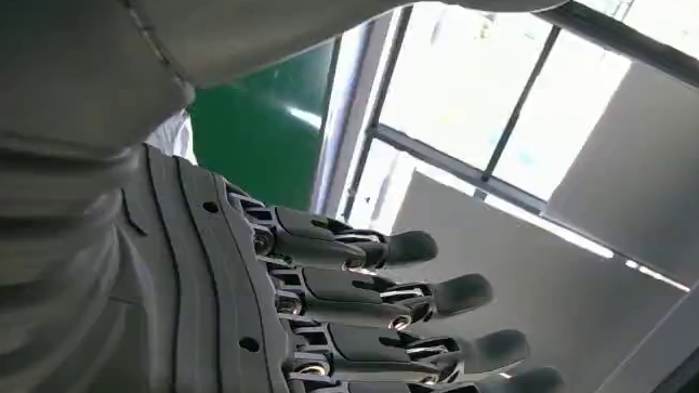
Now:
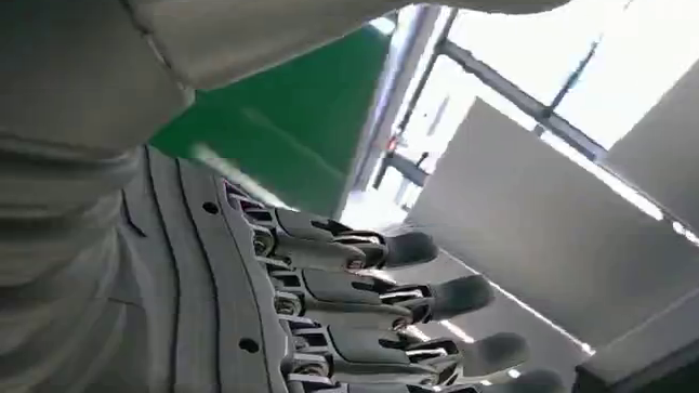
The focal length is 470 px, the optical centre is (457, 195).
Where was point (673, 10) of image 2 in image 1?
[579, 66]
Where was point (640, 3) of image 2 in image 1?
[549, 65]
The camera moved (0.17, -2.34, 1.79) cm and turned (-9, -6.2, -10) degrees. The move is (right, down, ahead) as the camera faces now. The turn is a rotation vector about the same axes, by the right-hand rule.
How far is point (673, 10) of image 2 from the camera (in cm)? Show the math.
Match in image 1: (579, 66)
Lens distortion: small
Corrected for the turn = (579, 66) rotated by (9, 6.2, 10) degrees = (673, 7)
Disparity in y = 7 - 10 = -3 px, too small to triangulate
Depth ≈ 315.7 cm
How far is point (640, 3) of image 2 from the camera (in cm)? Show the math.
Match in image 1: (549, 65)
Lens distortion: small
Corrected for the turn = (549, 65) rotated by (9, 6.2, 10) degrees = (640, 1)
Disparity in y = 1 - 3 = -2 px, too small to triangulate
Depth ≈ 324.1 cm
